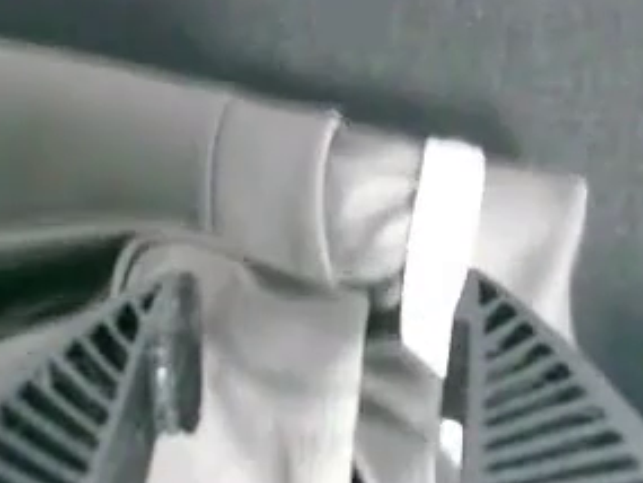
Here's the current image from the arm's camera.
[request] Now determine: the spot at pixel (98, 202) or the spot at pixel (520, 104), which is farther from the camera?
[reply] The spot at pixel (520, 104)
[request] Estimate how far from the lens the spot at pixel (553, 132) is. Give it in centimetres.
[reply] 20.4 cm
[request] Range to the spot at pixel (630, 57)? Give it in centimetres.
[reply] 20.5 cm
